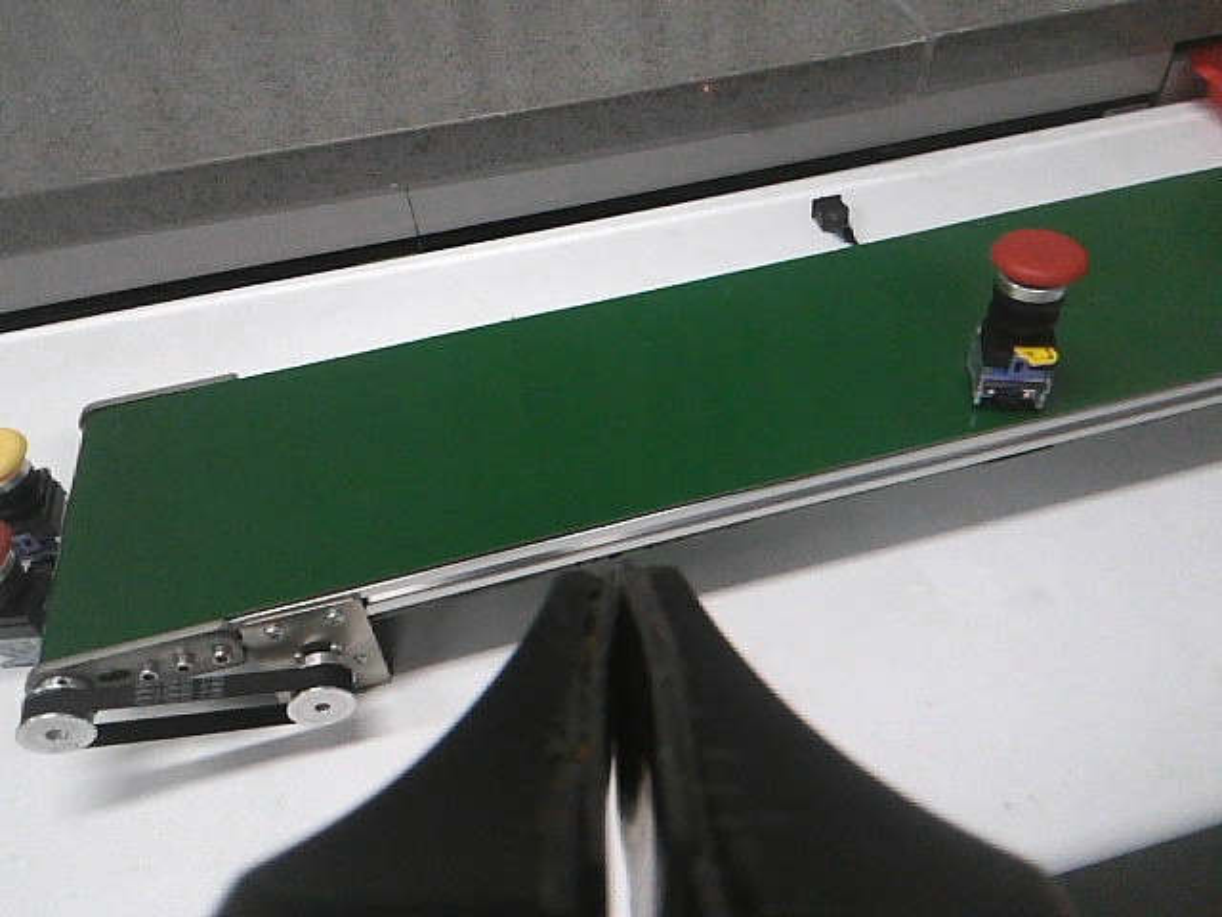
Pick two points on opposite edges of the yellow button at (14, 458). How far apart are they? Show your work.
Actual size ≈ 2.7 cm
Edge pixels: (14, 428), (14, 480)
Apparent size = 480 − 428 = 52 px
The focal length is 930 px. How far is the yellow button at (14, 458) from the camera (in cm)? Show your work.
Depth = focal length × actual size ÷ apparent size = 930 × 2.7 ÷ 52 = 48.3 cm
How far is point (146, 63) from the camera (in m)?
0.689
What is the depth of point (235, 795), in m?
0.401
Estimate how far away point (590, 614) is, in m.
0.104
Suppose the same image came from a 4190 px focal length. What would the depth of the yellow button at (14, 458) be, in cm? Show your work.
Depth = focal length × actual size ÷ apparent size = 4190 × 2.7 ÷ 52 = 217.6 cm
